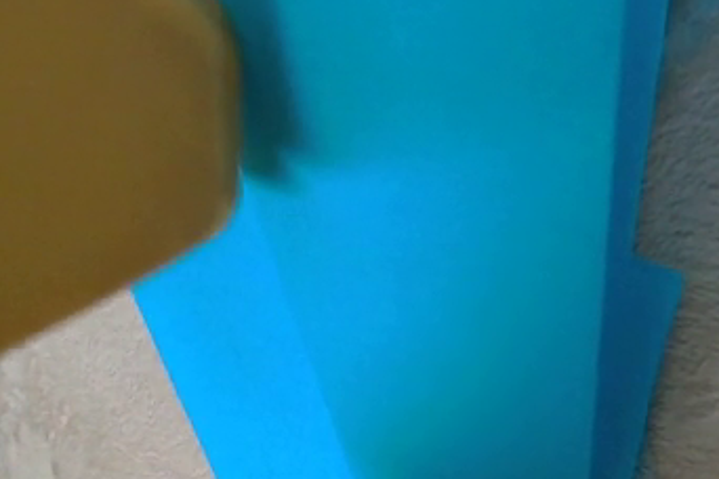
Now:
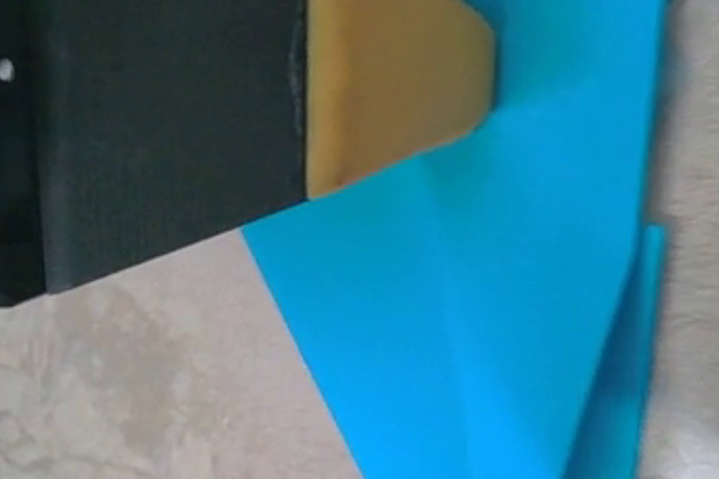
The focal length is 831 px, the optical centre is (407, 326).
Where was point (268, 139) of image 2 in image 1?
moved
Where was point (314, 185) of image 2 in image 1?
moved
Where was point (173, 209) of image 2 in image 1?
moved
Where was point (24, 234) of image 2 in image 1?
moved
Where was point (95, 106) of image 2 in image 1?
out of view
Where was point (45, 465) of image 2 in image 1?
out of view
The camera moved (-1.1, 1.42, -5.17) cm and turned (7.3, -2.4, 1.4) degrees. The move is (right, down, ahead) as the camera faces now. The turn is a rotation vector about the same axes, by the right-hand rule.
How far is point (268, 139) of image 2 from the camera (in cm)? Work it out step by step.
In image 1: it moved, so can't triangulate
Depth by eye ≈ 10.3 cm
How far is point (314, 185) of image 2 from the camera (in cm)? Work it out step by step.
In image 1: it moved, so can't triangulate
Depth by eye ≈ 10.6 cm
